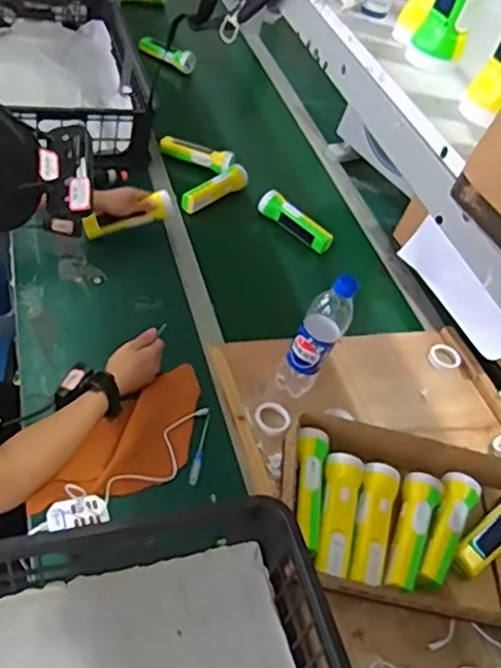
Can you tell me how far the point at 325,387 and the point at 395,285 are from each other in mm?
361

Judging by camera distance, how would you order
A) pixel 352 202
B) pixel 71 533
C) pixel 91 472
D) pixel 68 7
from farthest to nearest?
pixel 68 7 → pixel 352 202 → pixel 91 472 → pixel 71 533

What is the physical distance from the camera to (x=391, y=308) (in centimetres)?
131.7

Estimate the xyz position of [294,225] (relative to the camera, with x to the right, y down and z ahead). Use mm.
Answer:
(86, -224, 1339)

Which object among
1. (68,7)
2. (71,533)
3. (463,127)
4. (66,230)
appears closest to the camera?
(463,127)

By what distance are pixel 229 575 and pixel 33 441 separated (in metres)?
0.298

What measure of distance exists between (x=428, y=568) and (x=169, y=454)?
0.365m

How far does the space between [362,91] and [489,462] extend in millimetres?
934

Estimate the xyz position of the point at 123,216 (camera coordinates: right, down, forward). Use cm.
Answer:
(-23.9, -21.7, 116.9)

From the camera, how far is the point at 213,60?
2.143m

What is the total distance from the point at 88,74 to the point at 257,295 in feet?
2.347

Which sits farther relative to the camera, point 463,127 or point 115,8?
point 115,8

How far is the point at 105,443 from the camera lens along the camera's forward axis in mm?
881

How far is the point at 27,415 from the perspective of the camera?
878 mm

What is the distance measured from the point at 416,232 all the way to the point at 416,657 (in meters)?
0.760

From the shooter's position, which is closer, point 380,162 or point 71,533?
point 71,533

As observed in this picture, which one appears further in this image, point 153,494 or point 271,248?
point 271,248

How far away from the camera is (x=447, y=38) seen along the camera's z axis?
2.104 feet

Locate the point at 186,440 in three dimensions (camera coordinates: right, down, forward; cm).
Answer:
(-9.5, 15.4, 91.8)

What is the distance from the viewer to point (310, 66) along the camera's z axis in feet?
6.294

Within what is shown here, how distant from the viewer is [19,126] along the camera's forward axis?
2.278 ft

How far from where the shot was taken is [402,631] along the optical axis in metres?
0.817

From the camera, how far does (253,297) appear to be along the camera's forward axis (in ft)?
4.648
